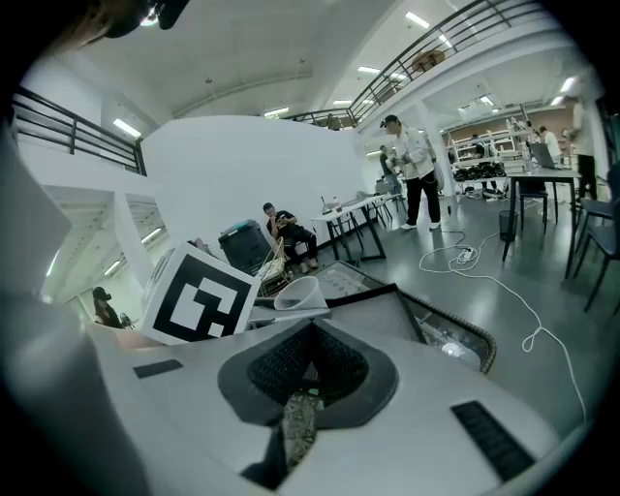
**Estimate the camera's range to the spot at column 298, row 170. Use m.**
Close to 2.516 m.

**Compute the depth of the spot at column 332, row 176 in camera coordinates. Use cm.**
Approximately 274.9 cm.

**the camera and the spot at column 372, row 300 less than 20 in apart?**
Yes

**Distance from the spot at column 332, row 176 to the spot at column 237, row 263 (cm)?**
Around 235.6 cm, point to point.

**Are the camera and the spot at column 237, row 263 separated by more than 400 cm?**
No

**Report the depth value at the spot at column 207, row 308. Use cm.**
Roughly 8.1 cm.

